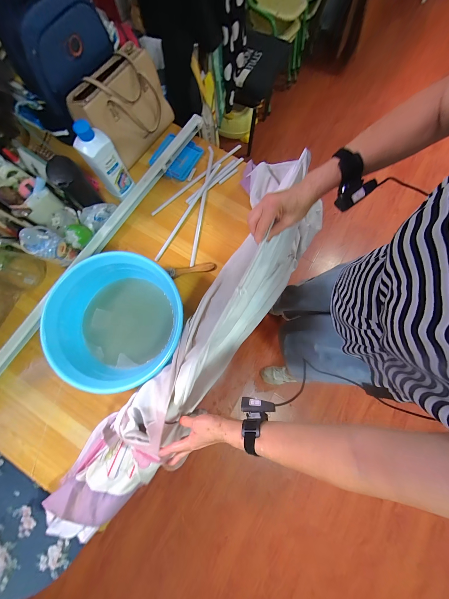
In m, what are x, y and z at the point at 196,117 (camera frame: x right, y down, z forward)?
(-0.097, -0.638, 0.762)

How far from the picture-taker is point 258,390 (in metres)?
1.293

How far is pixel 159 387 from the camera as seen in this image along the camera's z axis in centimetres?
51.8

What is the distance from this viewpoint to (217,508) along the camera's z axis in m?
1.156

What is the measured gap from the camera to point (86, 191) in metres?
0.632

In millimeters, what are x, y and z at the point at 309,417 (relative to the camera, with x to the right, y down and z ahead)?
(485, 671, 1235)

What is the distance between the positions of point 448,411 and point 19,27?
106.0cm

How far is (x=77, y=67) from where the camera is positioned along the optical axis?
0.603m

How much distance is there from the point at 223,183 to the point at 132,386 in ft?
2.275

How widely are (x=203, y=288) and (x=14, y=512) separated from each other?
885mm

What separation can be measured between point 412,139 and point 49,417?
1.050m

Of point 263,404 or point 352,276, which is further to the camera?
point 352,276

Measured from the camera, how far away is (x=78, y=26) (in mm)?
548

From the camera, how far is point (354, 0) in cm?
135.1

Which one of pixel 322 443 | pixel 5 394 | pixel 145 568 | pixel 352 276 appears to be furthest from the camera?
pixel 145 568

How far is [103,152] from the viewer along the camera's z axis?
22.60 inches

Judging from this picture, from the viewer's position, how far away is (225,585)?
1.064m

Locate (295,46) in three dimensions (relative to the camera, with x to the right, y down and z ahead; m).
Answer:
(0.492, -1.751, 1.507)

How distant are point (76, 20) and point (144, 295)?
0.706 metres

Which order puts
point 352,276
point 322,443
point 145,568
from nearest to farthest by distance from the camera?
point 322,443 < point 352,276 < point 145,568

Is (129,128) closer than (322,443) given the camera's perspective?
No

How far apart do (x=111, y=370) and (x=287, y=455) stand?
480 millimetres

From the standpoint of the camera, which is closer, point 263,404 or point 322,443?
point 322,443
